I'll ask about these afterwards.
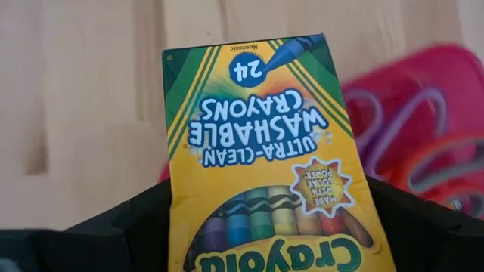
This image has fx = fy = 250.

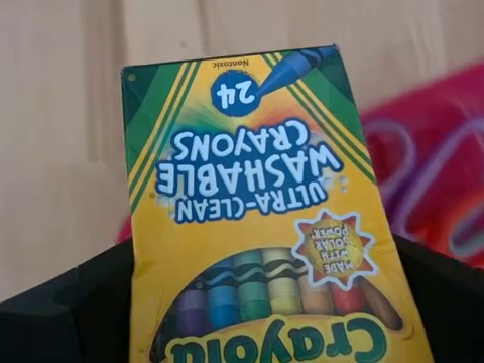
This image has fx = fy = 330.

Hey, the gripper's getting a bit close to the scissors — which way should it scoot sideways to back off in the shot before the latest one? left
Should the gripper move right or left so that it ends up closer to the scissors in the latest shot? right
